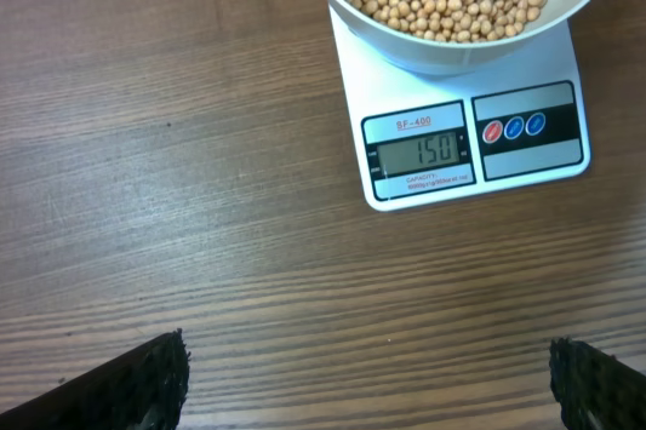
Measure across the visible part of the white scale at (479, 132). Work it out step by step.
True span ≈ 15.1 cm
Edges: (349, 112), (577, 70)
Span in pixels = √((577 − 349)² + (112 − 70)²) = 232 px
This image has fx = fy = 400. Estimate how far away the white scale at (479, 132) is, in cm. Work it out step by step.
Depth = focal length × true span ÷ span in pixels = 400 × 15.1 ÷ 232 = 26.0 cm
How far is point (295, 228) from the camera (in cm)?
27.5
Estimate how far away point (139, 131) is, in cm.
27.9
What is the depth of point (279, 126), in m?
0.278
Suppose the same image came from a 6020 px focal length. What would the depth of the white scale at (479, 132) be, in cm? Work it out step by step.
Depth = focal length × true span ÷ span in pixels = 6020 × 15.1 ÷ 232 = 391.8 cm
